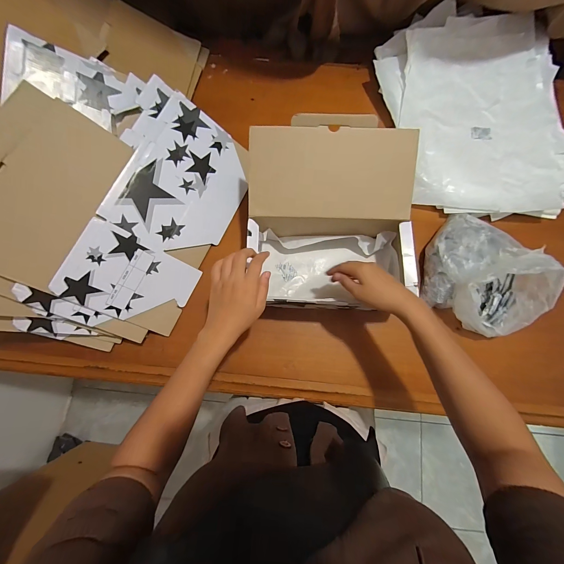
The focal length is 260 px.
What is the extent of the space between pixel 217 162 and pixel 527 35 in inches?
29.81

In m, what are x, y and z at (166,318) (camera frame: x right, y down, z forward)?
(-0.224, 0.071, 0.499)

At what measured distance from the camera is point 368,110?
1.967ft

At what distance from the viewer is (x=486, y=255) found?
0.45 m

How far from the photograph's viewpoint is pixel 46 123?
1.312 ft

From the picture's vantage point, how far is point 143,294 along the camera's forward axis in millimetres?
477

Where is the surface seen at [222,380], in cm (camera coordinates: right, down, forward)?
(-11.3, 18.8, 48.9)

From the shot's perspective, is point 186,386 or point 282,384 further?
point 282,384

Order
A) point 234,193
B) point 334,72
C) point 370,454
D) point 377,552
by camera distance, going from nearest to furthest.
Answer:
point 377,552 < point 370,454 < point 234,193 < point 334,72

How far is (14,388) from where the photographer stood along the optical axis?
1.01 metres

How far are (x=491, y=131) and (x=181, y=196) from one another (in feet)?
2.22

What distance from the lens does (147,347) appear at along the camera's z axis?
1.640 feet

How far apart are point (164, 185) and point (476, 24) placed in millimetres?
754

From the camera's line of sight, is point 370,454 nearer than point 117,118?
Yes

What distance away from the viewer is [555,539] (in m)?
0.20

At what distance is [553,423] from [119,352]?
821 millimetres

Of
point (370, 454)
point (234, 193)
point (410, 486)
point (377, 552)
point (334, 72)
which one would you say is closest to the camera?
point (377, 552)

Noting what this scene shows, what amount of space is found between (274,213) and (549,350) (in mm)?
591

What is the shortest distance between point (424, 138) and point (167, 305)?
2.141ft

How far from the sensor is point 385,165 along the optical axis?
1.424 ft

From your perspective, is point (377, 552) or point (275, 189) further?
point (275, 189)

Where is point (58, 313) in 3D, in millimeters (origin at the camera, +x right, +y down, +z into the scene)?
(-370, 52, 426)

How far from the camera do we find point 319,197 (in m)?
0.47
